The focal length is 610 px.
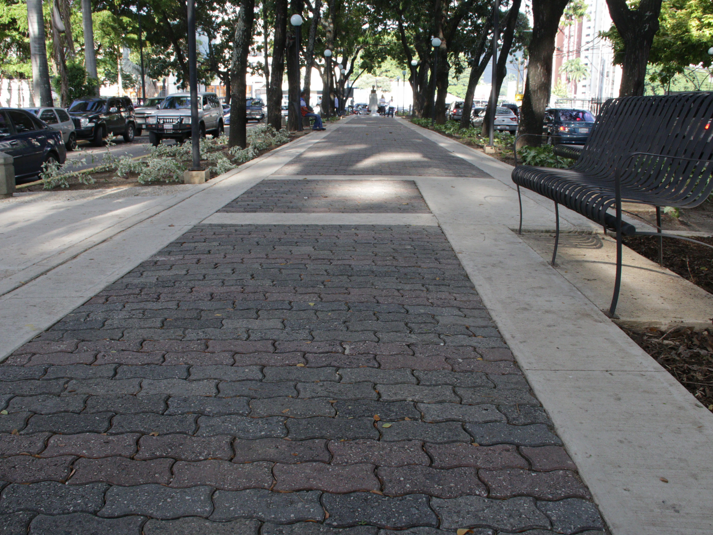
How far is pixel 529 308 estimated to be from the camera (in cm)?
428

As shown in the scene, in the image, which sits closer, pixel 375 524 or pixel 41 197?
pixel 375 524

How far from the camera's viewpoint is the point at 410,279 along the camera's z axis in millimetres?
5007

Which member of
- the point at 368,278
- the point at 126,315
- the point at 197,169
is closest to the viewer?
the point at 126,315

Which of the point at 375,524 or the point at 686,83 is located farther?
the point at 686,83

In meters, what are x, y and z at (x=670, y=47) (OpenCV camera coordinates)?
(17.48, -12.27, 33.61)

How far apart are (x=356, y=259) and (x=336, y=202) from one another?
3135mm

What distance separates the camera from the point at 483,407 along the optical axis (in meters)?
2.95

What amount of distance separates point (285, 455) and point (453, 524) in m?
0.77

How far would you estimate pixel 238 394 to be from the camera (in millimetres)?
3058

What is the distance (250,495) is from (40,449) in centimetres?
100

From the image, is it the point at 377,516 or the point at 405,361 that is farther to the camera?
the point at 405,361

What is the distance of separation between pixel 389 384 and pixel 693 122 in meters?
3.14

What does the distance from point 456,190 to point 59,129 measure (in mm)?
14999

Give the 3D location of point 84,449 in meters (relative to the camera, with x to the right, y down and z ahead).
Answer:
(-1.16, 0.77, 2.60)

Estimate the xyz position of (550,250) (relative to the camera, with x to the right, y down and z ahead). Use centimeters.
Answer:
(191, -17, 595)

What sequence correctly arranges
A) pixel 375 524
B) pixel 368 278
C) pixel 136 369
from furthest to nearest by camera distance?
pixel 368 278, pixel 136 369, pixel 375 524

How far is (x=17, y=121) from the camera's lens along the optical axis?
39.3 feet

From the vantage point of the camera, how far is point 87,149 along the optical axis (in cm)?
2200

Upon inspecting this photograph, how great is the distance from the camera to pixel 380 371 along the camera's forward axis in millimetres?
3323

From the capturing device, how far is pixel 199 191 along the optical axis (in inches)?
383

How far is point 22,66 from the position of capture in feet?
154

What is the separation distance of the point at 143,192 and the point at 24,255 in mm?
4073
